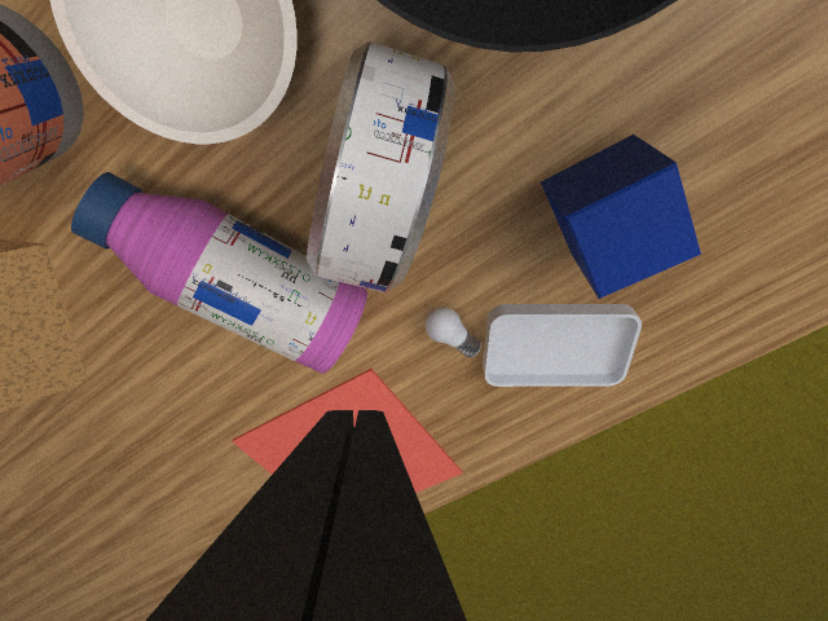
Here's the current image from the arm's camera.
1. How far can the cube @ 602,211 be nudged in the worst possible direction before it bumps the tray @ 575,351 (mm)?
30 millimeters.
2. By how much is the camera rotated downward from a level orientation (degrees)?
57 deg.
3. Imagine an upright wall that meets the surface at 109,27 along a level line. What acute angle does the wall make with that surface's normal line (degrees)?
53 deg.
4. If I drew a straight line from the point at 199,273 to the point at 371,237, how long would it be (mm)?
90 millimeters.
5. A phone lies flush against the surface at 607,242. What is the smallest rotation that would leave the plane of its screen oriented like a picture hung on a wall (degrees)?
90 deg.
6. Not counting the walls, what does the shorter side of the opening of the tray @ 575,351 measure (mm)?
46 millimeters.
